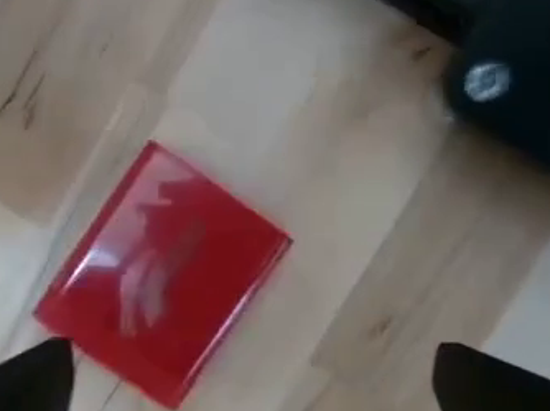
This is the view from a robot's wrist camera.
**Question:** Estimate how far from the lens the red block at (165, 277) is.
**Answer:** 140 millimetres

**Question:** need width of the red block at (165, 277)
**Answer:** 44 millimetres

